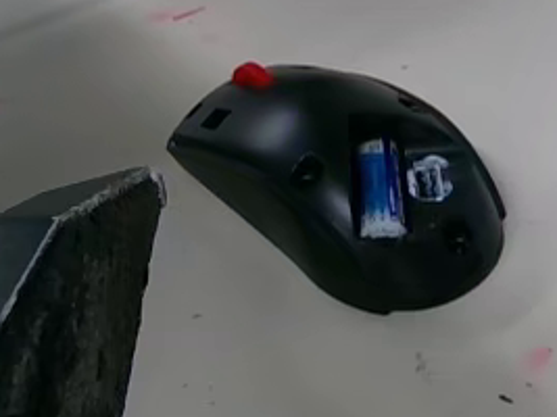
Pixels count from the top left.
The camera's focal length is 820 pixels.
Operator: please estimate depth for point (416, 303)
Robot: 8.3 inches
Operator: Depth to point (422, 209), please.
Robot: 8.4 inches
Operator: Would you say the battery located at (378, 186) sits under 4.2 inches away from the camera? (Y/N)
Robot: N
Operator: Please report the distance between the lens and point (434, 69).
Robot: 11.4 inches
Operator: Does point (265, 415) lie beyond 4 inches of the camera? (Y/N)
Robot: Y
